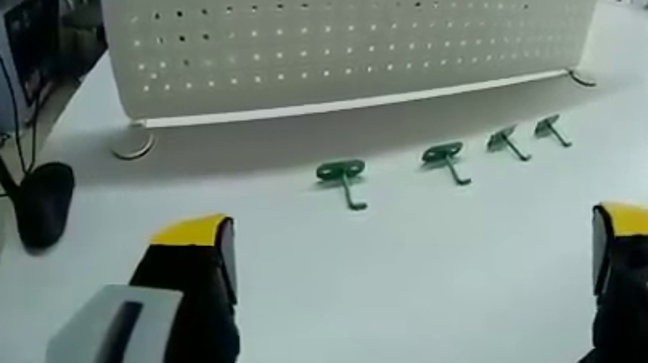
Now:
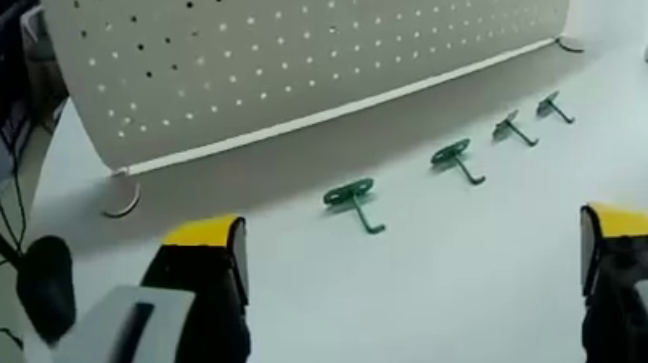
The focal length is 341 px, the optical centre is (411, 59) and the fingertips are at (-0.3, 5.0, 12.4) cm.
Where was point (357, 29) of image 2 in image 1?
[374, 32]
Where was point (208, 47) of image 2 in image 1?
[238, 25]
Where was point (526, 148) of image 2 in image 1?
[518, 162]
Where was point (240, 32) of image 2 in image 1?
[269, 18]
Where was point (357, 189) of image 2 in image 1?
[348, 169]
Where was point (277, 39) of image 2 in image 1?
[301, 29]
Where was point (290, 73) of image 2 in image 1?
[308, 61]
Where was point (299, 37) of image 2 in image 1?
[321, 30]
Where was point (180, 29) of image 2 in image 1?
[216, 5]
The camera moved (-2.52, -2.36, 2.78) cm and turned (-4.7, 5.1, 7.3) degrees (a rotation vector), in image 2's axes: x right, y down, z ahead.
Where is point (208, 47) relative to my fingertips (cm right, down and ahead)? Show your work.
In image 1: (238, 25)
Lens distortion: large, but it mostly cancels out here
With the camera's turn undone = (238, 25) rotated by (4.7, -5.1, -7.3) degrees = (191, 20)
Disparity in y = 20 - 47 = -27 px
Pixels from centre = 20 - 59 = -39 px
Depth = (focal length * move down - pixels from centre * move ahead) / disparity = (341 * (-2.36) - (-39) * 2.78) / (-27) = (-804.76 - (-108.42)) / (-27) = -696.34 / (-27) = 25.8 cm
Right of the camera ~ -17.7 cm
Down from the camera ~ -1.1 cm
Offset = (right, down, depth) - fingertips = (-17.7, -1.1, 25.8) - (-0.3, 5.0, 12.4) = (-17.4, -6.1, 13.4) cm
Between the fingers? no
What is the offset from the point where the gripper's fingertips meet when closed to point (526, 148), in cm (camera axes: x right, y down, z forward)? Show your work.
In image 1: (518, 162)
Lens distortion: small
With the camera's turn undone = (518, 162) rotated by (4.7, -5.1, -7.3) degrees = (494, 118)
Disparity in x = 494 - 526 = -32 px
Pixels from centre = 494 - 411 = 83 px
Depth = (focal length * move right - pixels from centre * move ahead) / disparity = (341 * (-2.52) - 83 * 2.78) / (-32) = (-859.32 - 230.74) / (-32) = -1090.06 / (-32) = 34.1 cm
Right of the camera ~ 12.3 cm
Down from the camera ~ 9.5 cm
Offset = (right, down, depth) - fingertips = (12.3, 9.5, 34.1) - (-0.3, 5.0, 12.4) = (12.6, 4.5, 21.7) cm
Between the fingers? no
